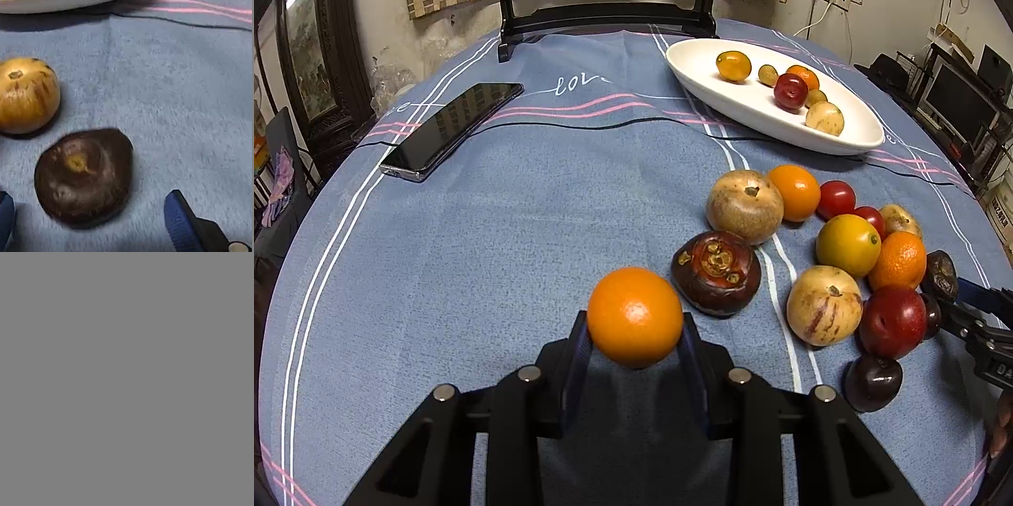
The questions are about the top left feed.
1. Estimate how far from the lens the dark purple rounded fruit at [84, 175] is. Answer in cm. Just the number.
11.1
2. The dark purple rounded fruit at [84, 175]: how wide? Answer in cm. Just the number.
4.2
